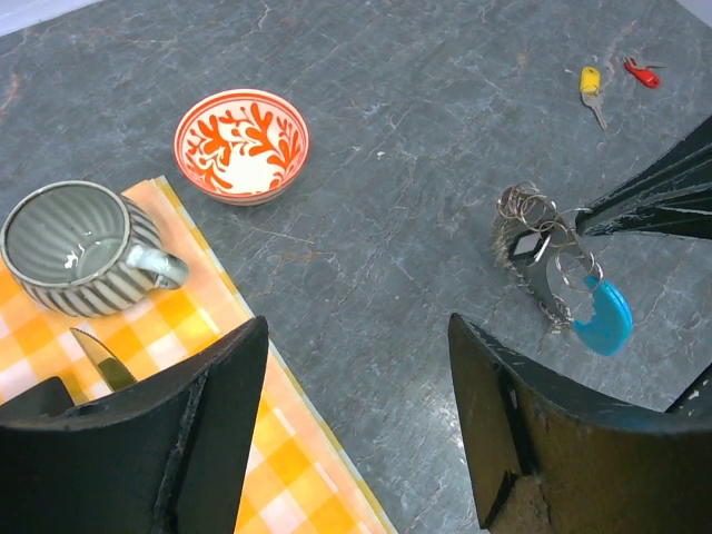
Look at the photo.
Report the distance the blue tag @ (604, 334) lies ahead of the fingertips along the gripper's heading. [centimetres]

7 cm

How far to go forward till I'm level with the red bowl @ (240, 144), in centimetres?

28 cm

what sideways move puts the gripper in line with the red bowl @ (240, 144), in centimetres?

11 cm left

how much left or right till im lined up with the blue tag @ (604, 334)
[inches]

6 in right

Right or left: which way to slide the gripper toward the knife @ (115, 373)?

Left

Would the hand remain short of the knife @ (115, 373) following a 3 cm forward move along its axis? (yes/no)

Yes

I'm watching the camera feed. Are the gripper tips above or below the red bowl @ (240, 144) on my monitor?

Below

